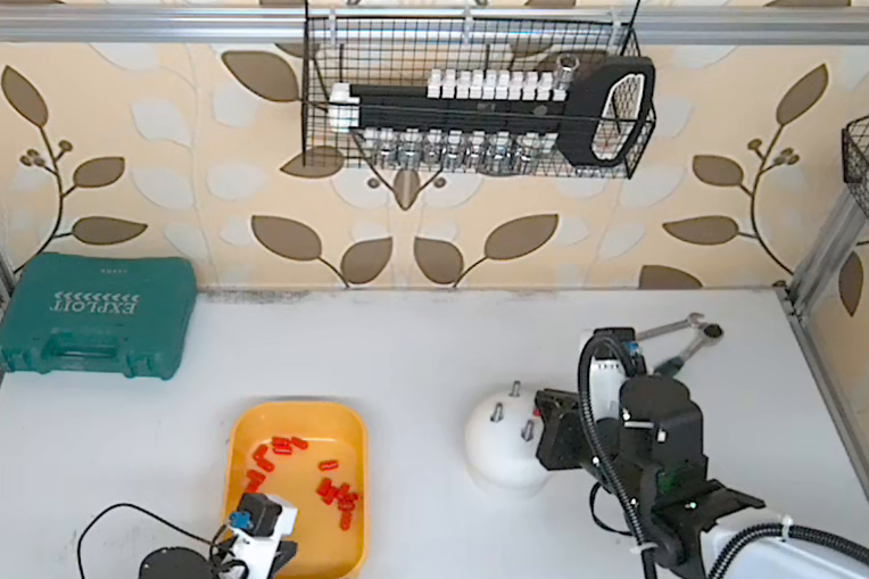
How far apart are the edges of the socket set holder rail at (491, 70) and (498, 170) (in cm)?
10.8
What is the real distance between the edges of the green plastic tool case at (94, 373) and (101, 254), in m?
0.19
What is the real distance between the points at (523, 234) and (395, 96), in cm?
40.8
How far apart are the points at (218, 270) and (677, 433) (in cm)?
75.4
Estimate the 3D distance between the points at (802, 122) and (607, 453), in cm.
57.5
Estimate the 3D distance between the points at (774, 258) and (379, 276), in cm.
58.2
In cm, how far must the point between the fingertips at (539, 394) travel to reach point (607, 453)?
14.5
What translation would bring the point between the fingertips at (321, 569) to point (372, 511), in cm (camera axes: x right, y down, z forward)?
5.5, -2.6, 19.6
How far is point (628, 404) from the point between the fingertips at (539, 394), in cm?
20.8
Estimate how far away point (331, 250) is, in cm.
121.1
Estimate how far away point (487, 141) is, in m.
0.89
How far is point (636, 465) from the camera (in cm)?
70.7
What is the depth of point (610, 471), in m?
0.76
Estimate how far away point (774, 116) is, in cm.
104.3
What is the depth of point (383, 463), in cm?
106.7
